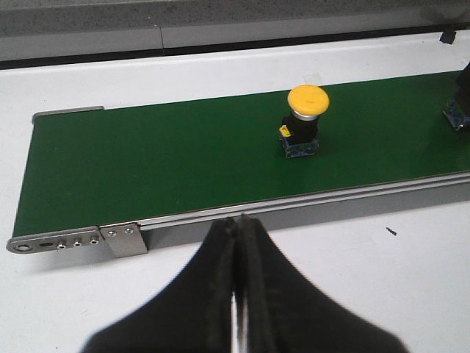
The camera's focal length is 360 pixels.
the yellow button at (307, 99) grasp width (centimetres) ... 3.9
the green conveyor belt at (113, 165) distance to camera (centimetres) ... 37.4
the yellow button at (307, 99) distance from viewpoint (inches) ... 13.6
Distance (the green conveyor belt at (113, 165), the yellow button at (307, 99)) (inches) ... 8.1
